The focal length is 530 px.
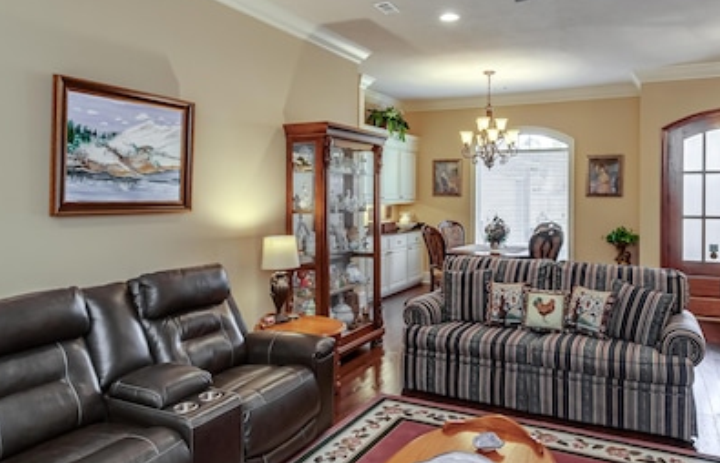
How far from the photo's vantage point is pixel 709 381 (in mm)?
3974

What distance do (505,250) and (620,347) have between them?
129 inches

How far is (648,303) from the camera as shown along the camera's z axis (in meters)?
3.43

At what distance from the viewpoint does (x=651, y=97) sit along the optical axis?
6.17 m

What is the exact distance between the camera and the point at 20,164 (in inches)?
114

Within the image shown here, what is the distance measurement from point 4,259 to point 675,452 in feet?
12.4

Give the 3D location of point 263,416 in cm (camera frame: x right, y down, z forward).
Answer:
(-48, 94, 279)

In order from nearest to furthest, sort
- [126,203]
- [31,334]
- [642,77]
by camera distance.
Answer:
[31,334], [126,203], [642,77]

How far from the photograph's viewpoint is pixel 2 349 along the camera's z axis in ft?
8.02

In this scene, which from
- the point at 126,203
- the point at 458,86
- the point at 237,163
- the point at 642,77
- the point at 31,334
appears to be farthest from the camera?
the point at 458,86

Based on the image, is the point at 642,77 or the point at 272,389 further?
the point at 642,77

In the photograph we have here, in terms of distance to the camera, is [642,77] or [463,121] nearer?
[642,77]

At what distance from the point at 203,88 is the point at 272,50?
863mm

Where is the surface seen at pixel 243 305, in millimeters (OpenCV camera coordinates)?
(-900, 580, 4307)

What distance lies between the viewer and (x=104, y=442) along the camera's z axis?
92.3 inches

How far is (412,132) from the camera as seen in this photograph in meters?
8.68

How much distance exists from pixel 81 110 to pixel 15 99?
0.32m

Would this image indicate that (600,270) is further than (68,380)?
Yes

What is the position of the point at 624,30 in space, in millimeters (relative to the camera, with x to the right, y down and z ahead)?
(2470, -1878, 4606)

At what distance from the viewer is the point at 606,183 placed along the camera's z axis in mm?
7096

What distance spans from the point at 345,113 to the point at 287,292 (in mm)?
2167

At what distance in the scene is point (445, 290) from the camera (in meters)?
4.22

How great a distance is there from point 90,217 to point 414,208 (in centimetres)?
612
